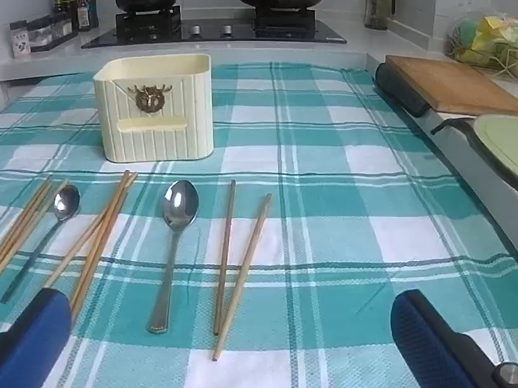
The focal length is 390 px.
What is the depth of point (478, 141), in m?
0.421
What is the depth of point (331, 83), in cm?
85.2
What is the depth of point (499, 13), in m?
0.742
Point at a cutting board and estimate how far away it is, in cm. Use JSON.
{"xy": [451, 87], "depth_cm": 59.6}
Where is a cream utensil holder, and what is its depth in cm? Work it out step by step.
Location: (153, 102)
Endpoints: (99, 111), (211, 105)
Size in pixels = √((211 − 99)² + (111 − 105)²) = 112 px
Real size ≈ 15.4 cm
Distance from the camera = focal length × real size / size in pixels = 390 × 15.4 / 112 = 53.6 cm
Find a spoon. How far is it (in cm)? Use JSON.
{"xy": [181, 196], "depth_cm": 43.1}
